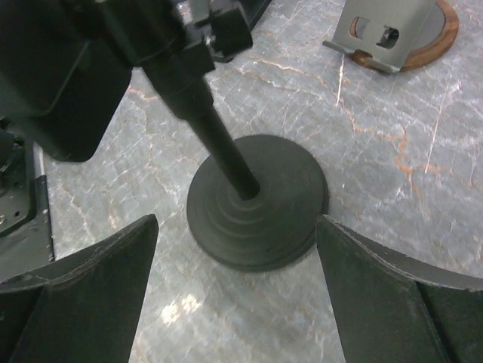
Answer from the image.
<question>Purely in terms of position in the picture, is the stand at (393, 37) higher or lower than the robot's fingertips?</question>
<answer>Higher</answer>
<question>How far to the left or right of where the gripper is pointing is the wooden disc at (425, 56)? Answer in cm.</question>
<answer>Right: 15.6 cm</answer>
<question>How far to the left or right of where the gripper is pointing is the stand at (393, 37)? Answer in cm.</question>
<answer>Right: 12.6 cm</answer>
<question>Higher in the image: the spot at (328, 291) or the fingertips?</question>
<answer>The fingertips</answer>
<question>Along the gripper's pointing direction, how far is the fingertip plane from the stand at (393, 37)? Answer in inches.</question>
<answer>6.2 in</answer>
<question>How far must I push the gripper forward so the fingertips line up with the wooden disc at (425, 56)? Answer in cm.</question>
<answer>15.4 cm</answer>
